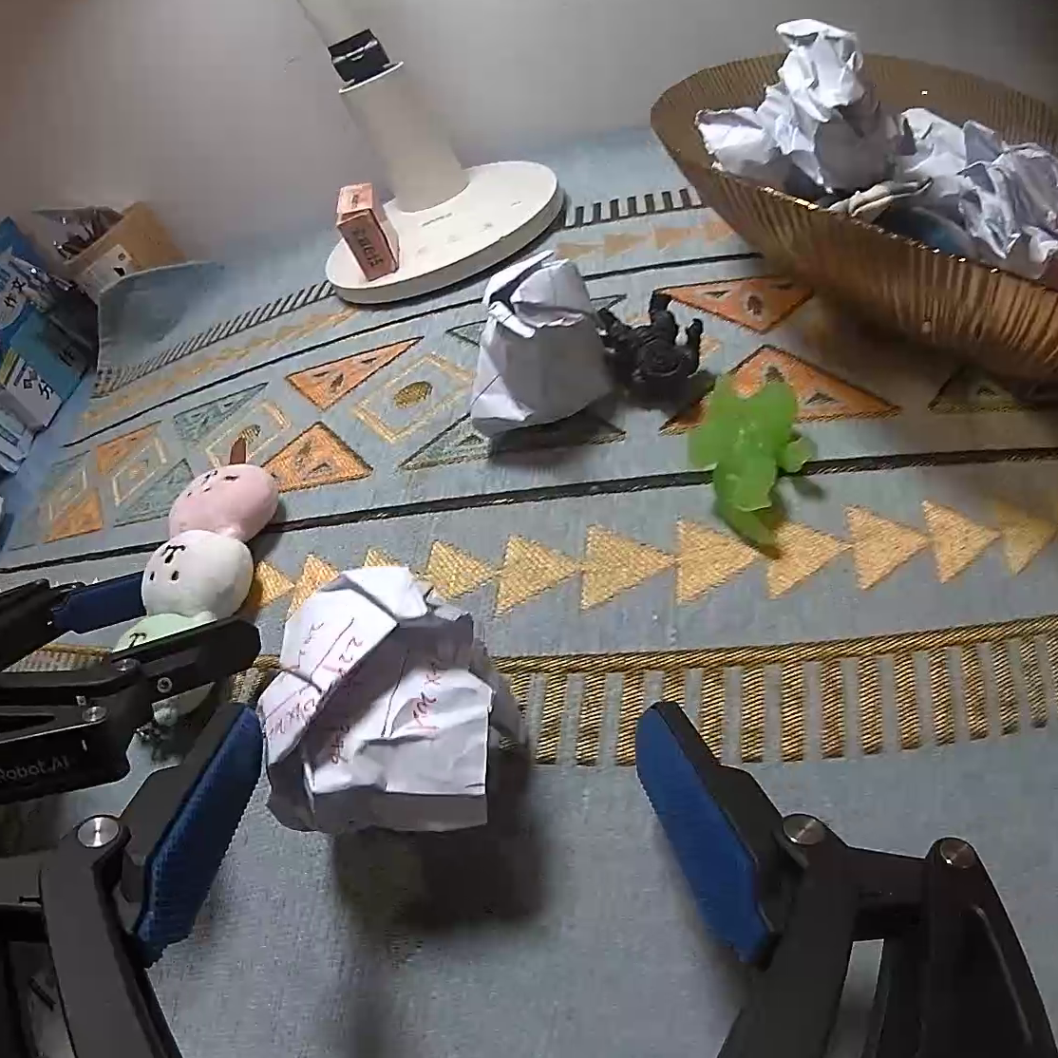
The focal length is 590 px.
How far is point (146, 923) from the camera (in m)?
0.059
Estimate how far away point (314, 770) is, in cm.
10.7
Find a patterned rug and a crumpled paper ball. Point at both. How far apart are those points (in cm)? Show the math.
Patterned rug: at (866, 738), depth: about 10.8 cm
Crumpled paper ball: at (387, 709), depth: about 11.0 cm
Difference across the image: about 11.3 cm
Depth difference = 11.0 - 10.8 = 0.2 cm
Straight-line distance = sqrt(difference across the image^2 + depth difference^2) = sqrt(11.3^2 + 0.2^2) = 11.3 cm
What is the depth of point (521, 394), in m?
0.182
